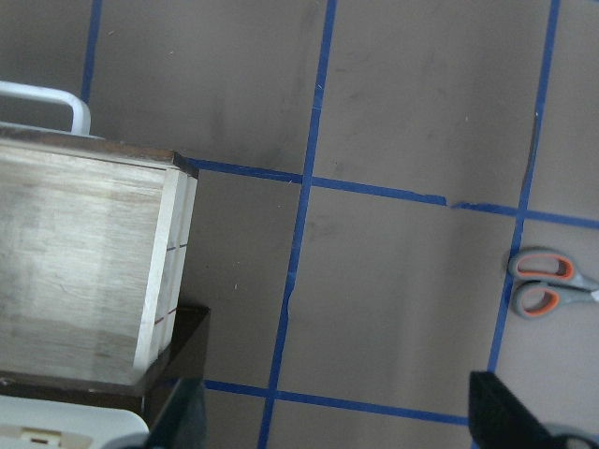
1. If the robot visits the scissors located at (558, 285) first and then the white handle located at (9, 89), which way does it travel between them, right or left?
left
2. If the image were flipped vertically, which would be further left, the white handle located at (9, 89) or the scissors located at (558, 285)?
the white handle
